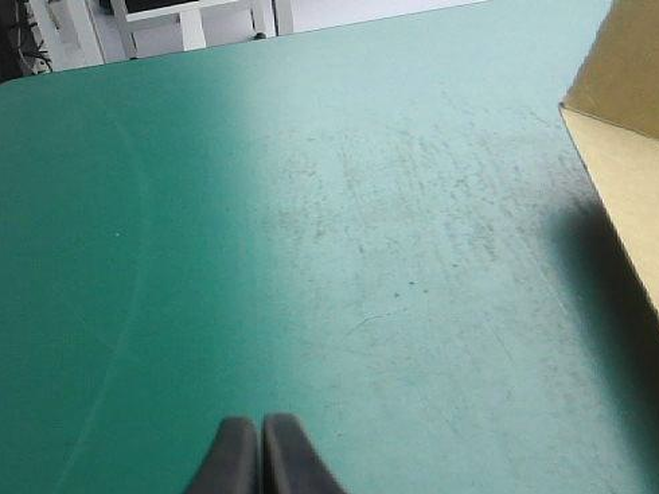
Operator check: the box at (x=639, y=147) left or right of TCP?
Right
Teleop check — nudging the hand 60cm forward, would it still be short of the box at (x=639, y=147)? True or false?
False
